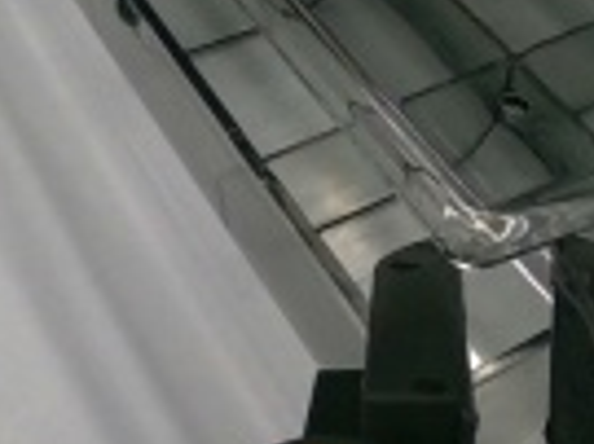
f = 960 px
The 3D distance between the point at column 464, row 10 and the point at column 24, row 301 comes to 10.2 cm.
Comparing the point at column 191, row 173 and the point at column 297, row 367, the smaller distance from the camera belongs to the point at column 297, row 367.
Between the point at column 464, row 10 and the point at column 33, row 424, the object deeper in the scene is the point at column 464, row 10.
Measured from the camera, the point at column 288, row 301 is 16.4 cm away.
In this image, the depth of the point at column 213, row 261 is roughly 18.3 cm.
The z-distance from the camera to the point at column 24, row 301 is 17.9 cm.
